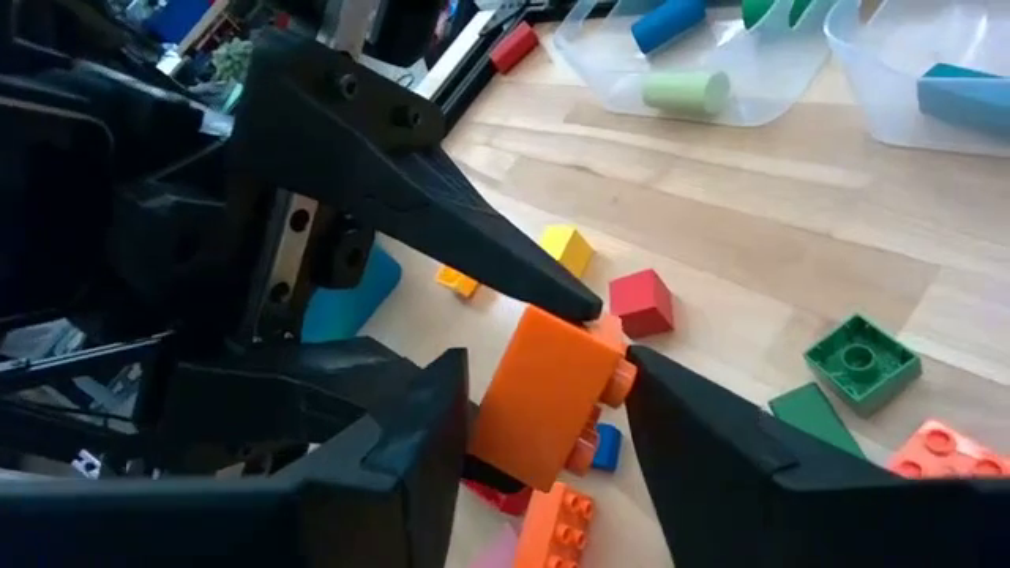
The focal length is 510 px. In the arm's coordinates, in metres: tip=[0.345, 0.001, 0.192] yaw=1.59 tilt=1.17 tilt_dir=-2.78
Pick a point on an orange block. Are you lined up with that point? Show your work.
Orange block: pixel (565, 371)
Where the gripper would land if it went straight down: (556, 372)
Offset right in the picture ≈ 0.009 m
Offset up in the picture ≈ -0.008 m
Picture right, in the arm's axes = (cos(yaw), sin(yaw)) = (cos(1.59), sin(1.59)) = (-0.019, 1.000)
Picture up, in the arm's axes = (-sin(yaw), cos(yaw)) = (-1.000, -0.019)
Move = offset right × picture right + offset up × picture up = 0.009 × (-0.019, 1.000) + (-0.008) × (-1.000, -0.019) = (0.008, 0.009) m
Target = tip + move = (0.345, 0.001) + (0.008, 0.009) = (0.353, 0.010) m
Distance to move = √(0.008² + 0.009²) = 0.012 m
Lined up (within 0.02 m)? 0.012 < 0.02, so yes
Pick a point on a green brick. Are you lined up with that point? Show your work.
Green brick: pixel (860, 362)
Where the gripper would land if it went straight down: (556, 372)
Offset right in the picture ≈ 0.050 m
Offset up in the picture ≈ 0.069 m
Picture right, in the arm's axes = (cos(yaw), sin(yaw)) = (cos(1.59), sin(1.59)) = (-0.019, 1.000)
Picture up, in the arm's axes = (-sin(yaw), cos(yaw)) = (-1.000, -0.019)
Move = offset right × picture right + offset up × picture up = 0.050 × (-0.019, 1.000) + 0.069 × (-1.000, -0.019) = (-0.070, 0.049) m
Target = tip + move = (0.345, 0.001) + (-0.070, 0.049) = (0.275, 0.050) m
Distance to move = √((-0.070)² + 0.049²) = 0.085 m
Lined up (within 0.02 m)? 0.085 ≥ 0.02, so no
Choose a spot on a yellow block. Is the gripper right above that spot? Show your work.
Yellow block: pixel (562, 242)
Where the gripper would land if it went straight down: (556, 372)
Offset right in the picture ≈ -0.089 m
Offset up in the picture ≈ 0.213 m
Picture right, in the arm's axes = (cos(yaw), sin(yaw)) = (cos(1.59), sin(1.59)) = (-0.019, 1.000)
Picture up, in the arm's axes = (-sin(yaw), cos(yaw)) = (-1.000, -0.019)
Move = offset right × picture right + offset up × picture up = -0.089 × (-0.019, 1.000) + 0.213 × (-1.000, -0.019) = (-0.211, -0.093) m
Target = tip + move = (0.345, 0.001) + (-0.211, -0.093) = (0.134, -0.092) m
Distance to move = √((-0.211)² + (-0.093)²) = 0.231 m
Lined up (within 0.02 m)? 0.231 ≥ 0.02, so no
